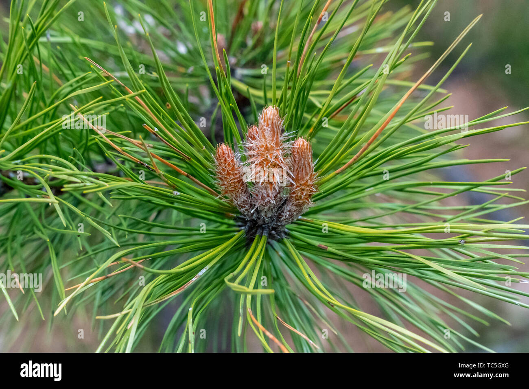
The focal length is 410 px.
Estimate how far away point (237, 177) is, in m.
0.15
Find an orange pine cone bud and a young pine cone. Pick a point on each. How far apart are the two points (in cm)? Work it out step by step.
Orange pine cone bud: pixel (300, 181), depth ≈ 14.4 cm
Young pine cone: pixel (267, 175), depth ≈ 14.0 cm
Difference across the image ≈ 1.2 cm
Depth difference = 14.4 - 14.0 = 0.4 cm
Distance = √(difference across the image² + depth difference²) = √(1.2² + 0.4²) = 1.3 cm
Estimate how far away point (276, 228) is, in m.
0.16
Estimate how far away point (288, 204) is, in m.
0.15
